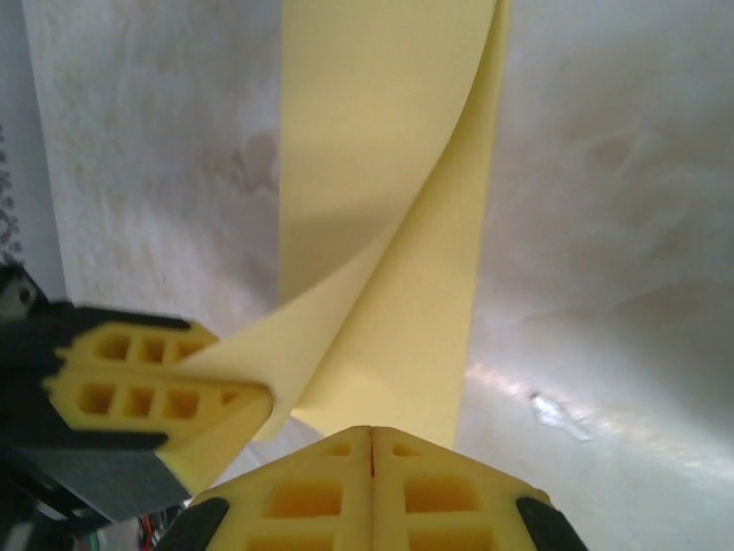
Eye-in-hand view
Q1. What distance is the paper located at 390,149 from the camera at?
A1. The paper located at 390,149 sits about 14.7 cm away.

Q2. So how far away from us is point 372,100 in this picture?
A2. It's about 15.0 cm away.

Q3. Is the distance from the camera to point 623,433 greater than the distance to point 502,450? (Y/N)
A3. N

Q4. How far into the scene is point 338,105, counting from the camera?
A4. Roughly 16.2 cm from the viewpoint.

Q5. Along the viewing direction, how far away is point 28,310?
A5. Roughly 16.7 cm.

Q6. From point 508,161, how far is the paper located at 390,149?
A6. I'd say 4.3 cm.

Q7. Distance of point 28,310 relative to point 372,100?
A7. Estimated: 14.8 cm.

